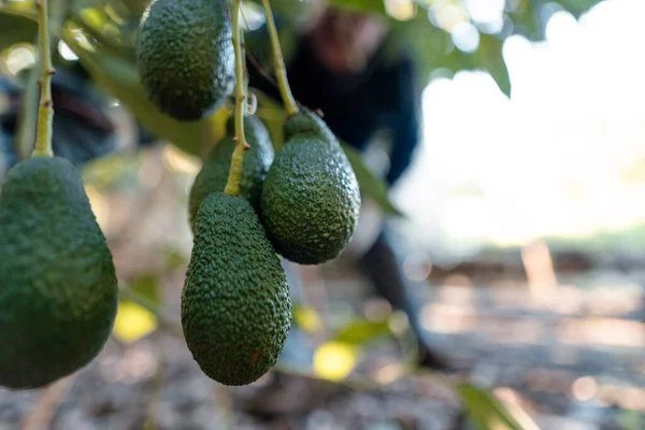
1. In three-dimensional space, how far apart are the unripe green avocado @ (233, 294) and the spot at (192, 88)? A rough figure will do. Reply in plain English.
Roughly 0.12 m in a straight line.
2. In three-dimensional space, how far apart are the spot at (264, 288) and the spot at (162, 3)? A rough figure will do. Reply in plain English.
Roughly 0.17 m in a straight line.
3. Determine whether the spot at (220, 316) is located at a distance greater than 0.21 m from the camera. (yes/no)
yes
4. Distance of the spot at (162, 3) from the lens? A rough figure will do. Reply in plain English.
Around 0.39 m.
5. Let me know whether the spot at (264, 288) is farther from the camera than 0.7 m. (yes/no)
no
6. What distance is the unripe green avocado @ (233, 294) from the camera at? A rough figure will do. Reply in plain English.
Roughly 0.35 m.
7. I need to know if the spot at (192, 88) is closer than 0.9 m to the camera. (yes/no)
yes
